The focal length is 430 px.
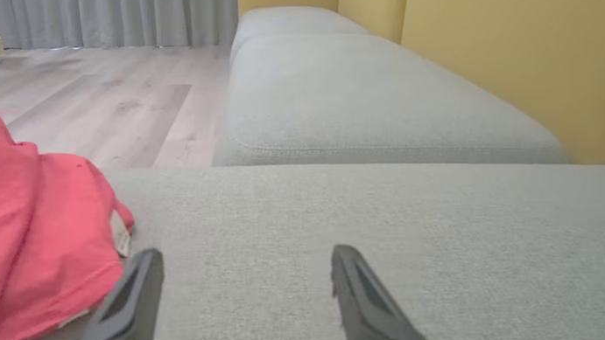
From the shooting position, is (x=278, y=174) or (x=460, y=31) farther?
(x=460, y=31)

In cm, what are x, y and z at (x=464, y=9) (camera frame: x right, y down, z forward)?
(41.2, -41.1, 121.5)

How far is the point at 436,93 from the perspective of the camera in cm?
84.2

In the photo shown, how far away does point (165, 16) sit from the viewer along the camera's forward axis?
11.926 feet

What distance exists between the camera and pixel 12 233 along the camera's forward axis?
0.749ft

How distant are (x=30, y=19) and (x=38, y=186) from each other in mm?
4098

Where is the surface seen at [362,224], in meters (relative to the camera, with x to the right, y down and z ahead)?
(0.049, 0.046, 0.365)

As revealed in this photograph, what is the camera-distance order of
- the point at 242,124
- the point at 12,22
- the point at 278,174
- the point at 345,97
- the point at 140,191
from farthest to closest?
1. the point at 12,22
2. the point at 345,97
3. the point at 242,124
4. the point at 278,174
5. the point at 140,191

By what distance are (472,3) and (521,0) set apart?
0.725ft

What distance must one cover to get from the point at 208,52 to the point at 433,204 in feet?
10.87

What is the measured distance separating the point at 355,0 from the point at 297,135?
1911 mm

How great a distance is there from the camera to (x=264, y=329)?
25.1cm

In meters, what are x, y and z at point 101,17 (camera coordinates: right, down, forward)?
(-1.693, -1.290, 3.563)

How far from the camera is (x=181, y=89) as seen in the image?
235.5cm

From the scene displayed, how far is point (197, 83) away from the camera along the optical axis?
8.245 feet

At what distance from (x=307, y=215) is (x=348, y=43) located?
1.07 m

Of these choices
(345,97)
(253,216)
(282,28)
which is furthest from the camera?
(282,28)

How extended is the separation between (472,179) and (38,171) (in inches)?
15.87

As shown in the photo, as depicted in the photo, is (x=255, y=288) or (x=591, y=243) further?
(x=591, y=243)

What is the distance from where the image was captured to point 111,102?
2.08 m

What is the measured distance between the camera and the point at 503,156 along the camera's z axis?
2.299 ft

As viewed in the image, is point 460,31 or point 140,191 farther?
point 460,31

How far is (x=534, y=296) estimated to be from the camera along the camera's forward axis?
0.952 feet
